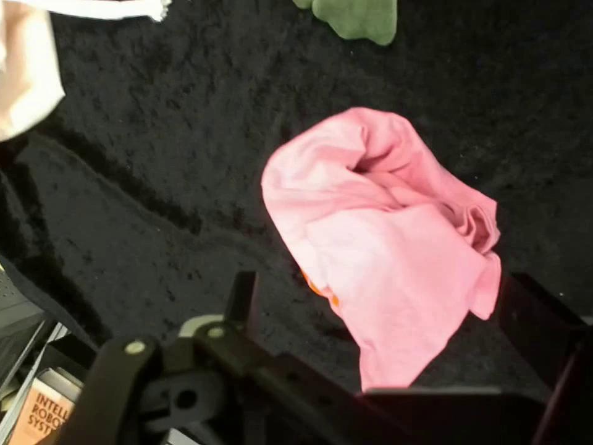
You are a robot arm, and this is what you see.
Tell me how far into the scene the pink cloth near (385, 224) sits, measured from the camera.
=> Close to 27.1 cm.
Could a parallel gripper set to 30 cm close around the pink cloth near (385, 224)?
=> Yes.
